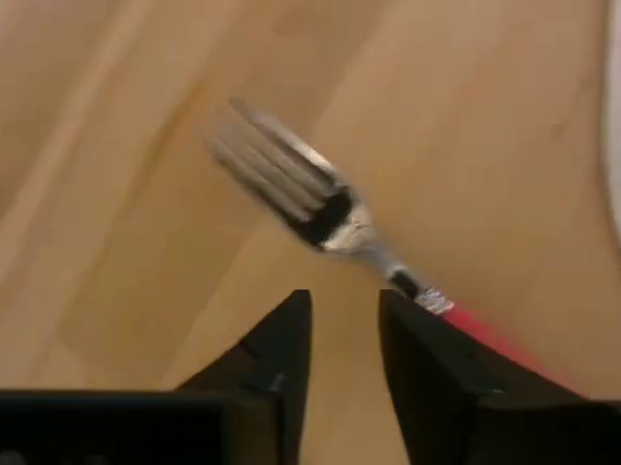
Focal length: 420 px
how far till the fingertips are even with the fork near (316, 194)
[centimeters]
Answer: 6.4 centimeters.
